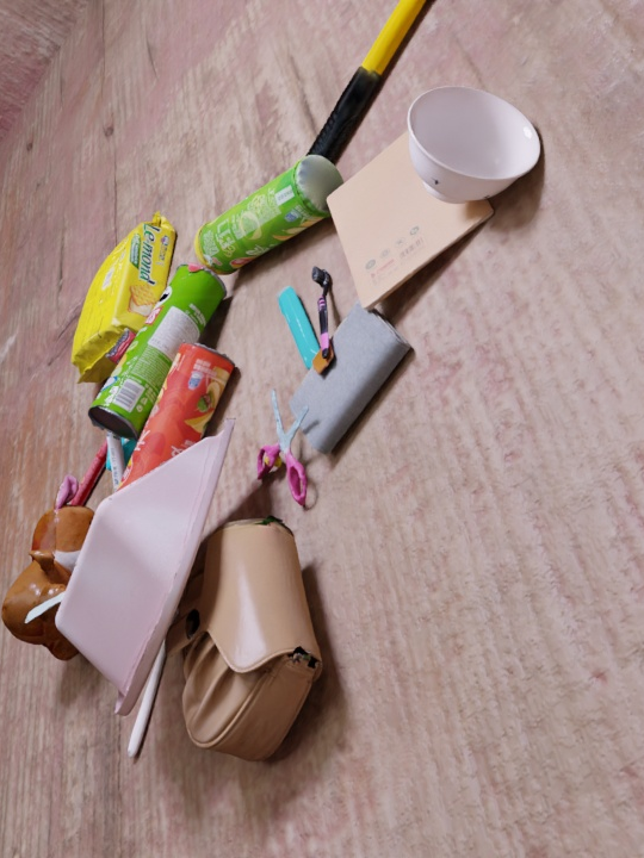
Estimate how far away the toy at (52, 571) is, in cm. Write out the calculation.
Edges: (69, 501), (52, 655)
Real size ~ 18.7 cm
Apparent size = sqrt((69 - 52)**2 + (655 - 501)**2) = 155 px
Focal length ~ 1090 px
Distance from the camera = focal length * real size / apparent size = 1090 * 18.7 / 155 = 131.5 cm
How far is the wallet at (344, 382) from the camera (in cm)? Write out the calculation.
Edges: (390, 323), (304, 437)
Real size ~ 13.7 cm
Apparent size = sqrt((390 - 304)**2 + (437 - 323)**2) = 143 px
Distance from the camera = focal length * real size / apparent size = 1090 * 13.7 / 143 = 104.4 cm
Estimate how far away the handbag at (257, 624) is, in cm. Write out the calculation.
Edges: (237, 520), (259, 761)
Real size ~ 21.1 cm
Apparent size = sqrt((259 - 237)**2 + (761 - 520)**2) = 242 px
Distance from the camera = focal length * real size / apparent size = 1090 * 21.1 / 242 = 95.0 cm
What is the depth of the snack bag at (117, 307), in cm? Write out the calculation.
Edges: (173, 227), (79, 380)
Real size ~ 26.7 cm
Apparent size = sqrt((173 - 79)**2 + (380 - 227)**2) = 180 px
Distance from the camera = focal length * real size / apparent size = 1090 * 26.7 / 180 = 161.7 cm
